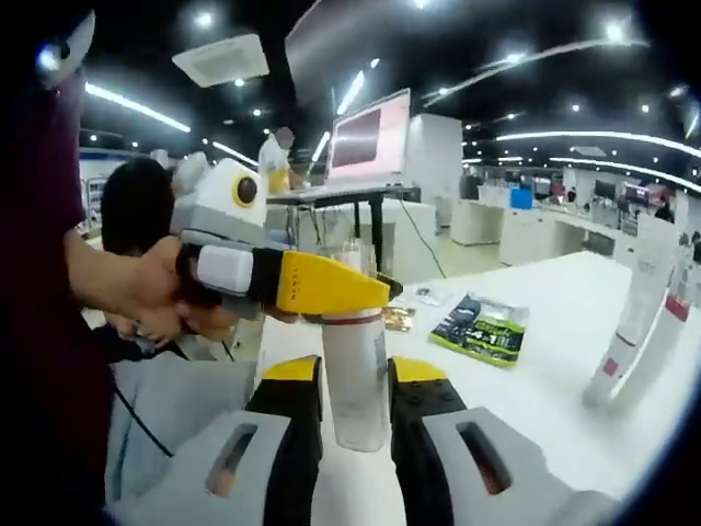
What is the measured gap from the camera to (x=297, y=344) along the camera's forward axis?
0.261 metres

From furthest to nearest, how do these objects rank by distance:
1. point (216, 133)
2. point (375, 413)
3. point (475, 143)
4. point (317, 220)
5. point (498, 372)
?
1. point (475, 143)
2. point (216, 133)
3. point (317, 220)
4. point (498, 372)
5. point (375, 413)

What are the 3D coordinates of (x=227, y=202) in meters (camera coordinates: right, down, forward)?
(-0.097, -0.042, 0.153)

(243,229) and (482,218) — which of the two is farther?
(482,218)

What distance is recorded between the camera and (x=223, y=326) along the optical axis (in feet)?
0.521

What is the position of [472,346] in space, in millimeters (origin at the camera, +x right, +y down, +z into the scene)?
(142, 108, 240)

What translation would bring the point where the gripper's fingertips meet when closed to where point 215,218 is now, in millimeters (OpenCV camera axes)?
(-113, -84, 18)

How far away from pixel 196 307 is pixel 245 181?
106 mm

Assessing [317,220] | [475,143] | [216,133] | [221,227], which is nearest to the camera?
[221,227]

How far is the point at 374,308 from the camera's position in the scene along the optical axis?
0.099 metres

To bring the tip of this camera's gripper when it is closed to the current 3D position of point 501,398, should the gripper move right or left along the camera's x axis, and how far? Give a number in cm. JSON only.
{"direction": "right", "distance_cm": 13.0}

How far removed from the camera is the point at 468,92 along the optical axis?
2911mm

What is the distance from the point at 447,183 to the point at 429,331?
4508mm

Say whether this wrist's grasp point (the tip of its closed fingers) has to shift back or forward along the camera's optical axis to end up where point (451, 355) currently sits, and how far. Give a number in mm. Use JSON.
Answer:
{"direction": "forward", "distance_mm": 105}

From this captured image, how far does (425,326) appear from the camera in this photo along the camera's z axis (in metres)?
0.295

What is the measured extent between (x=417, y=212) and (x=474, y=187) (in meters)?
1.871

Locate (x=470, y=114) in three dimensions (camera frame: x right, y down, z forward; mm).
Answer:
(2433, -3018, 3765)

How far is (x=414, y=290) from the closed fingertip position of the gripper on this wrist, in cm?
28.7

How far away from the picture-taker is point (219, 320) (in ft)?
0.503

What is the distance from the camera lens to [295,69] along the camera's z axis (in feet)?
2.109

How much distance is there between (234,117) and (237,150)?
945mm

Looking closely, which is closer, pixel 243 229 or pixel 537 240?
pixel 243 229

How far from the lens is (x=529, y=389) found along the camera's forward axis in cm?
15.8

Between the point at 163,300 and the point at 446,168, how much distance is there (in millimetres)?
4764

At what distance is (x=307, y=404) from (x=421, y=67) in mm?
3807

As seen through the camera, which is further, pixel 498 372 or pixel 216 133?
pixel 216 133

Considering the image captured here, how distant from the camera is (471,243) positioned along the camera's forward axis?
3.221 m
